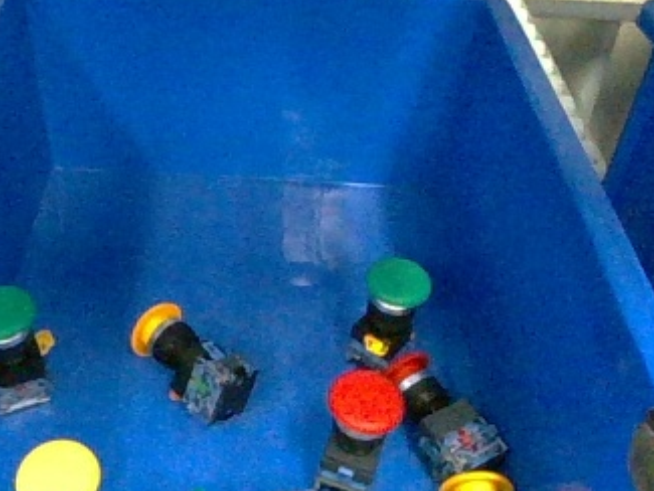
The estimated depth of the yellow button seen at [59, 483] from the camera is 350 mm.
Depth comparison of the red button seen at [365, 403] and the spot at [125, 335]: the farther is the spot at [125, 335].
The range from the camera to the spot at [53, 67] is 599 mm.
